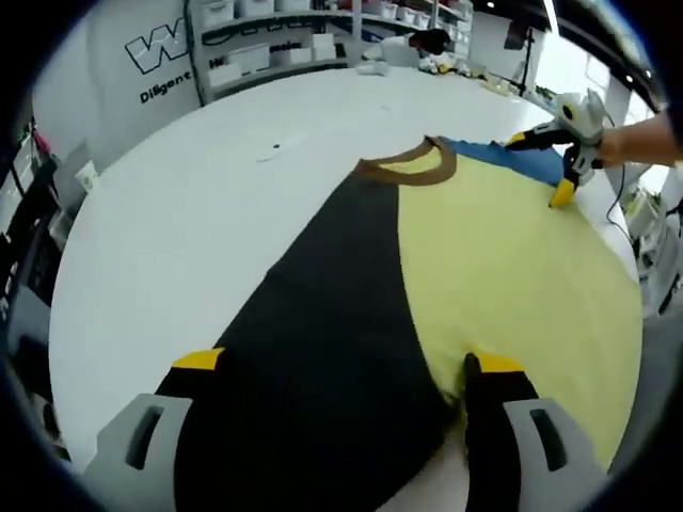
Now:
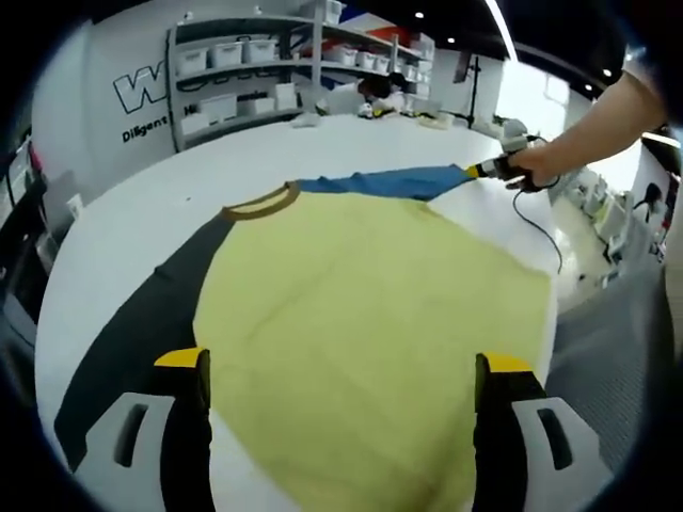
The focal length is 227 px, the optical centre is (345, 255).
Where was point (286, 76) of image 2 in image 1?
[321, 27]
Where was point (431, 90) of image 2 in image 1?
[470, 50]
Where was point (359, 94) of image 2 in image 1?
[411, 48]
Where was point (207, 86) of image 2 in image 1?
[234, 39]
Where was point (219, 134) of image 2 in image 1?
[254, 84]
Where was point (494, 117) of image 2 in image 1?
[536, 87]
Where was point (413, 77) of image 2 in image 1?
[454, 36]
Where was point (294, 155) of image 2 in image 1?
[396, 103]
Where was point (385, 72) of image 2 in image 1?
[426, 28]
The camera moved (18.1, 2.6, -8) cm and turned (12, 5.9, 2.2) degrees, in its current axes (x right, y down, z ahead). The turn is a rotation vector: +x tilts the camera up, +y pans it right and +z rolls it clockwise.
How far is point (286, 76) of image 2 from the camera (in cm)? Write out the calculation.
Match in image 1: (321, 27)
Lens distortion: too large to triangulate
Estimated depth ≈ 216.2 cm
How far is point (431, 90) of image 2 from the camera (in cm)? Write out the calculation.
Match in image 1: (470, 50)
Lens distortion: too large to triangulate
Estimated depth ≈ 399.7 cm
